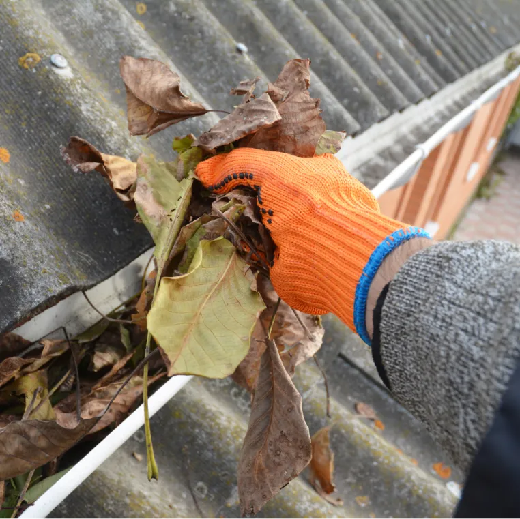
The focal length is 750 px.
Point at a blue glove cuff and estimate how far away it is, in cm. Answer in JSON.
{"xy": [373, 269], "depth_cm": 48.7}
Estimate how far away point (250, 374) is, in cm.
60.5
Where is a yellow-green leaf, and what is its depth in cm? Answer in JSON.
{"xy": [206, 313], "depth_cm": 48.7}
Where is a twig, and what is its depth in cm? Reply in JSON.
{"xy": [76, 376], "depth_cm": 56.6}
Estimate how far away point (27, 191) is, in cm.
56.7
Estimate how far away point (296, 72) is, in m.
0.59
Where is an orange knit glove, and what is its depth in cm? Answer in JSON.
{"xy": [314, 228], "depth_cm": 53.2}
